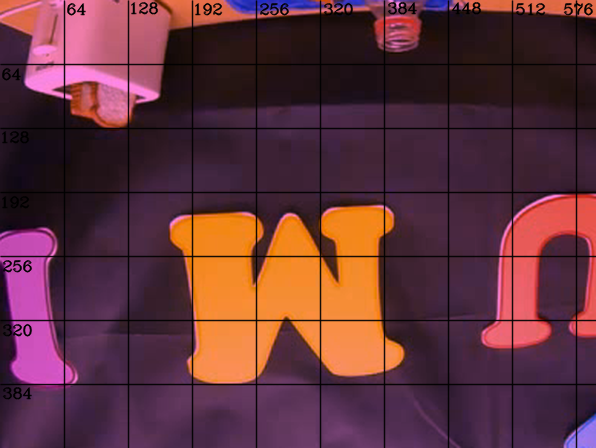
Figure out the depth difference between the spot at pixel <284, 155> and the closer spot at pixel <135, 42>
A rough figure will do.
11 centimetres
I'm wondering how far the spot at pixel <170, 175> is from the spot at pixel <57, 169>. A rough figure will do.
22 centimetres
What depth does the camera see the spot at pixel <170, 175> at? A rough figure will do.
72 centimetres
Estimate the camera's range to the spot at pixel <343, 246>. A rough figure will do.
71 centimetres
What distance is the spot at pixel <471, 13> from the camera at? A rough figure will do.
64 centimetres
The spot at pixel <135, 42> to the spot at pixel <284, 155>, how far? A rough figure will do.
28 centimetres
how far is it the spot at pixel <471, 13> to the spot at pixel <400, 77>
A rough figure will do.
17 centimetres
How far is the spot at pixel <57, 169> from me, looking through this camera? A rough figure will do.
75 centimetres
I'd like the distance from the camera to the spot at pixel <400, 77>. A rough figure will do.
65 centimetres
